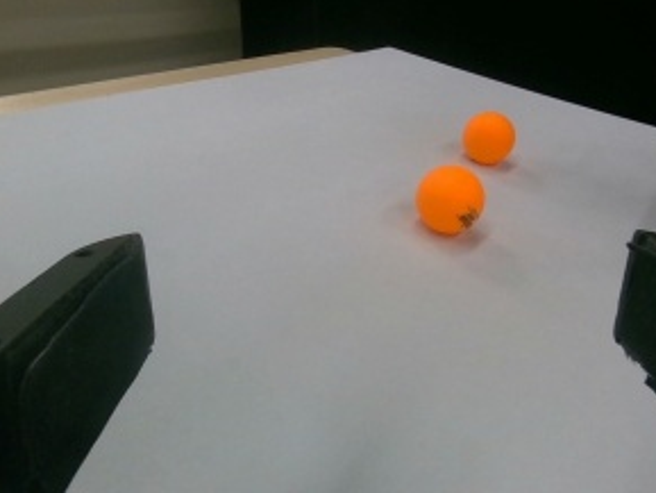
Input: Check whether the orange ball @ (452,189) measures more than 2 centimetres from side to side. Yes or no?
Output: Yes.
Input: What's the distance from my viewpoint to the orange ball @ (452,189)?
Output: Roughly 10.9 inches.
